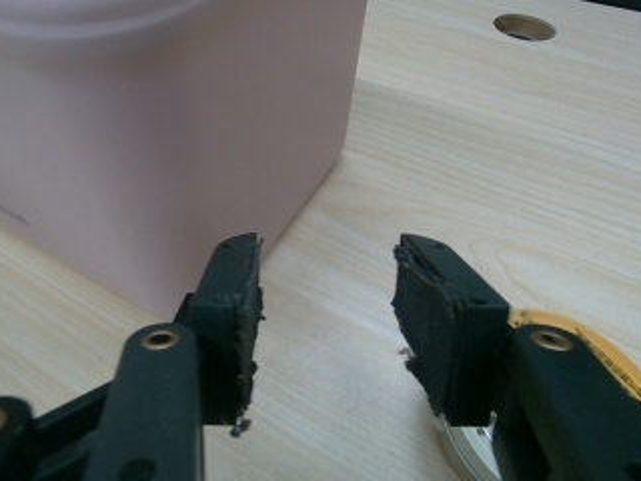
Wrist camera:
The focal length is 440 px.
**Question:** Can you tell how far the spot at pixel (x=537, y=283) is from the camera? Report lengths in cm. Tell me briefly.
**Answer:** Approximately 20.7 cm.

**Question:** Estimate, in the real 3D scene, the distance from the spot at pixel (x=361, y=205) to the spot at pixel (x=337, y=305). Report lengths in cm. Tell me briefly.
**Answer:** approx 6.3 cm

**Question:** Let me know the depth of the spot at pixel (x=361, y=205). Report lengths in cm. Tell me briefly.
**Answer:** Approximately 23.1 cm.

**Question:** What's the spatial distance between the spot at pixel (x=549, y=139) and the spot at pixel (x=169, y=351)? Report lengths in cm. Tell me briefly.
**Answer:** My estimate is 28.0 cm.

